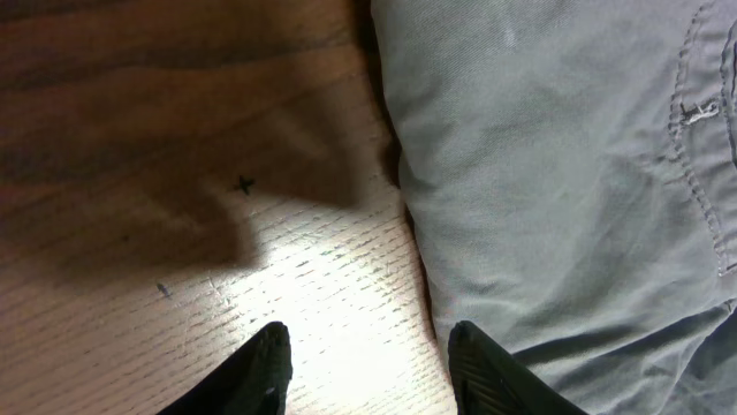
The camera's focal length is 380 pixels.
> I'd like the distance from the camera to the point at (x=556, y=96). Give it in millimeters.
108 millimeters
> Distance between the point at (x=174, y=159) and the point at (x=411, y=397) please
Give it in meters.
0.127 meters
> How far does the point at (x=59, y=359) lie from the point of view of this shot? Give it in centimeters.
10.2 centimeters
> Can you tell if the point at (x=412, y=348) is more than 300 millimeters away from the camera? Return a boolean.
False
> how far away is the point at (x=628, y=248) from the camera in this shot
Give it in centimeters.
14.2 centimeters
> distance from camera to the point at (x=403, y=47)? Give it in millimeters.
92 millimeters
